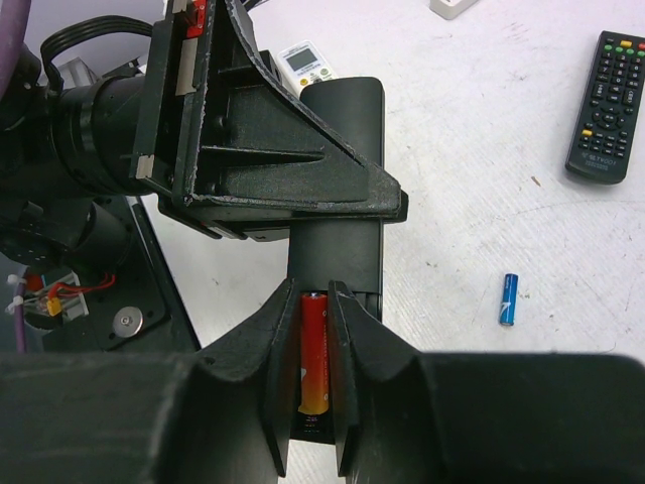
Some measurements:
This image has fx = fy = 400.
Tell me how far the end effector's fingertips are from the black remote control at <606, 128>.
Measured at the fingertips, my distance to the black remote control at <606, 128> is 356 millimetres.
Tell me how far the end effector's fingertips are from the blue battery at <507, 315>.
Measured at the fingertips, my distance to the blue battery at <507, 315> is 236 millimetres.
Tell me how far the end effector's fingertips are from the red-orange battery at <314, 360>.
Measured at the fingertips, my distance to the red-orange battery at <314, 360> is 25 millimetres.
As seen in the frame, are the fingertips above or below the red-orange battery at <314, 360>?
In the frame, the fingertips are above the red-orange battery at <314, 360>.
